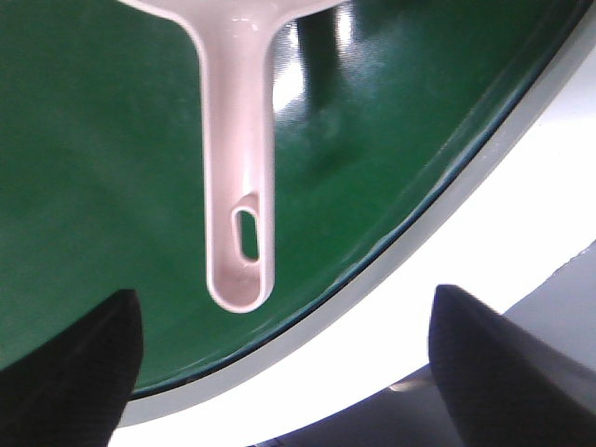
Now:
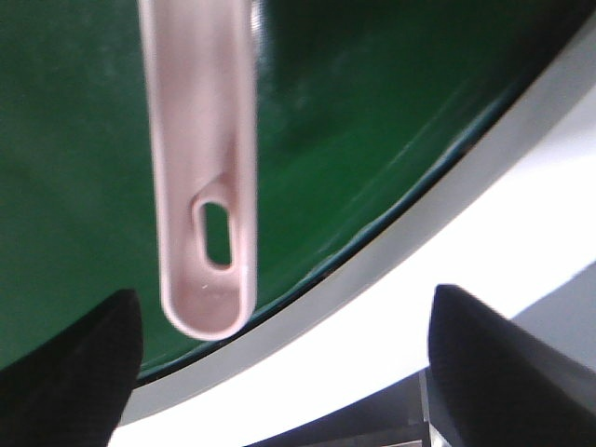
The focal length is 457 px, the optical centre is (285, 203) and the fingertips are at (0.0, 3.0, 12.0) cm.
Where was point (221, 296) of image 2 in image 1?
[249, 281]
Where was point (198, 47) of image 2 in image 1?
[241, 102]
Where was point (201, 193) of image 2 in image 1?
[238, 203]
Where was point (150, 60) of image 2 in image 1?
[206, 110]
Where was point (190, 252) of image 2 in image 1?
[229, 247]
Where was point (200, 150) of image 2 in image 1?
[238, 172]
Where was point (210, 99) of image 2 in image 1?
[247, 137]
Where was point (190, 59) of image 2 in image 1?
[234, 110]
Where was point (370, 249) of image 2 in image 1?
[384, 255]
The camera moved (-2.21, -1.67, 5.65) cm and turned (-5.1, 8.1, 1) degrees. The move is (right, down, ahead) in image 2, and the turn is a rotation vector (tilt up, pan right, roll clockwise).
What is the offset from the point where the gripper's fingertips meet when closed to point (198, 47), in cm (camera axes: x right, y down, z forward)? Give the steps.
Same point in image 1: (241, 102)
Lens distortion: small
Without the rotation = (241, 102) rotated by (5.1, -8.1, -1) degrees = (170, 57)
Parallax in x = 170 - 198 = -28 px
Pixels from centre = 170 - 285 = -115 px
Depth = (focal length * move right - pixels from centre * move ahead) / parallax = (457 * (-2.21) - (-115) * 5.65) / (-28) = (-1009.97 - (-649.75)) / (-28) = -360.22 / (-28) = 12.9 cm
Right of the camera = (x - centre x) * depth / focal length = (198 - 285) * 12.9 / 457 = -2.5 cm
Down from the camera = (y - centre y) * depth / focal length = (47 - 203) * 12.9 / 457 = -4.4 cm
From the fingertips = (right, down, depth) - fingertips = (-2.5, -4.4, 12.9) - (0.0, 3.0, 12.0) = (-2.5, -7.4, 0.9) cm
Between the fingers? no
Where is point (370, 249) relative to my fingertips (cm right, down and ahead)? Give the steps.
Same point in image 1: (384, 255)
Lens distortion: small
Without the rotation = (384, 255) rotated by (5.1, -8.1, -1) degrees = (318, 212)
Parallax in x = 318 - 370 = -52 px
Pixels from centre = 318 - 285 = 33 px
Depth = (focal length * move right - pixels from centre * move ahead) / parallax = (457 * (-2.21) - 33 * 5.65) / (-52) = (-1009.97 - 186.45) / (-52) = -1196.42 / (-52) = 23.0 cm
Right of the camera = (x - centre x) * depth / focal length = (370 - 285) * 23.0 / 457 = 4.3 cm
Down from the camera = (y - centre y) * depth / focal length = (249 - 203) * 23.0 / 457 = 2.3 cm
From the fingertips = (right, down, depth) - fingertips = (4.3, 2.3, 23.0) - (0.0, 3.0, 12.0) = (4.3, -0.7, 11.0) cm
Between the fingers? no
